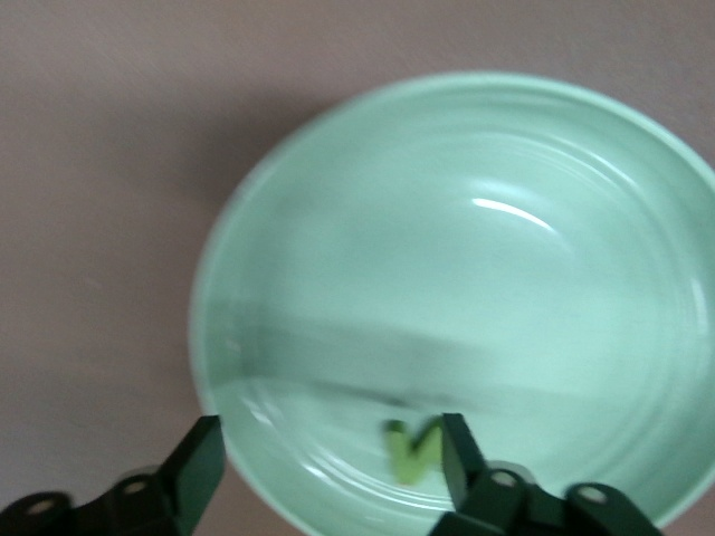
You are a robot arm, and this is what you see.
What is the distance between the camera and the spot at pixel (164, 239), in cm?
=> approximately 17.8 cm
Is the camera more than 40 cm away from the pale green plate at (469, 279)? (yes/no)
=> no
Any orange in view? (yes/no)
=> no
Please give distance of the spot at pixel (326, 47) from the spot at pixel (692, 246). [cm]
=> approximately 14.4 cm
